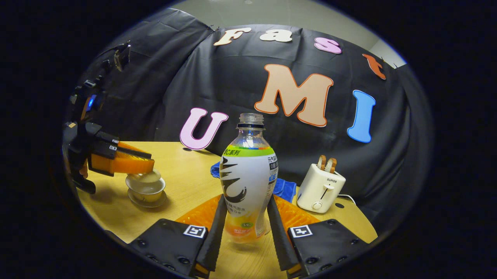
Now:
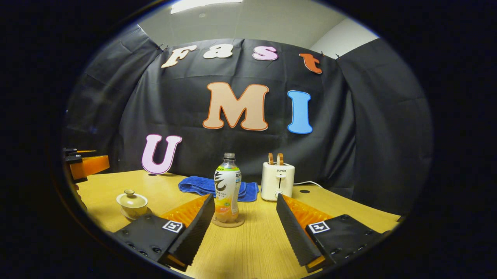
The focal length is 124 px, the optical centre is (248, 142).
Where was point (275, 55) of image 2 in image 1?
[338, 49]
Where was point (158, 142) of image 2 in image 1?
[202, 117]
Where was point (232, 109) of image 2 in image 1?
[291, 96]
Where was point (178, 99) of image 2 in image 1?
[231, 76]
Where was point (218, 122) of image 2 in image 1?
[273, 107]
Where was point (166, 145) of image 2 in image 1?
[210, 121]
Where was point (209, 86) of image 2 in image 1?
[266, 66]
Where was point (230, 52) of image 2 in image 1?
[290, 38]
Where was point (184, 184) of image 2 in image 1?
[217, 168]
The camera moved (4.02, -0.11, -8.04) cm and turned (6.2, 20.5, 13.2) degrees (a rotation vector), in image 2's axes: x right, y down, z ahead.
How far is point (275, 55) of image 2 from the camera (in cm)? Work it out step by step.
Match in image 1: (338, 49)
Lens distortion: too large to triangulate
Depth ≈ 73.8 cm
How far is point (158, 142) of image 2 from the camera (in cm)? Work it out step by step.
Match in image 1: (202, 117)
Lens distortion: too large to triangulate
Depth ≈ 72.2 cm
